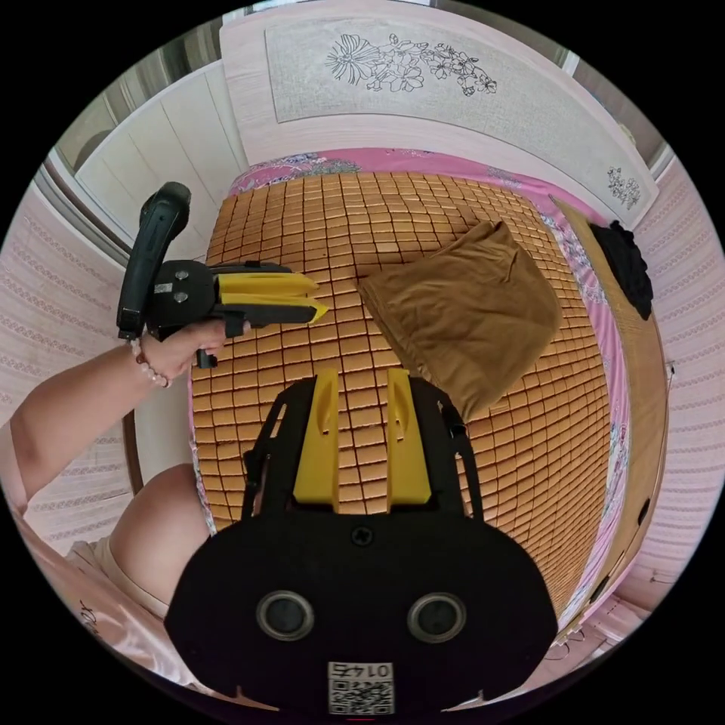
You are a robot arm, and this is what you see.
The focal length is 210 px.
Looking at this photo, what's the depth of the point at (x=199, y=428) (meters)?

0.258 meters

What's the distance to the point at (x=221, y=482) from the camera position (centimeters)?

24.5 centimeters

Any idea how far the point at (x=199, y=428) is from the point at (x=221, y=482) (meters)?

0.087 meters

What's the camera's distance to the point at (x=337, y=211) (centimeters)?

33.3 centimeters

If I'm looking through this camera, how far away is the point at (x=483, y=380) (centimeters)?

28.1 centimeters

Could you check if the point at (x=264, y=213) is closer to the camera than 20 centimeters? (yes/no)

No

